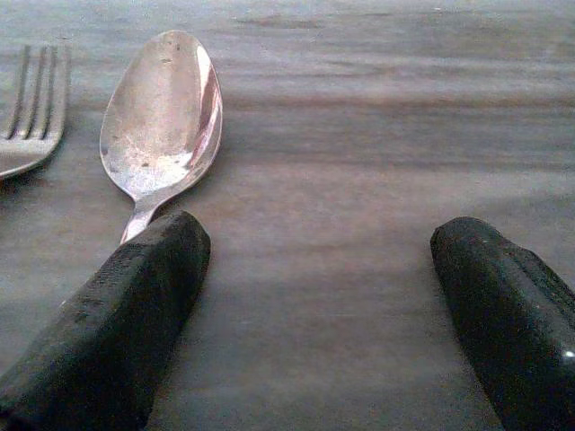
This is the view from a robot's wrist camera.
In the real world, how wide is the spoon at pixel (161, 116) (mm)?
roughly 40 millimeters
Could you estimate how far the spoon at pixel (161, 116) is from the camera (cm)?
roughly 11.8 centimeters
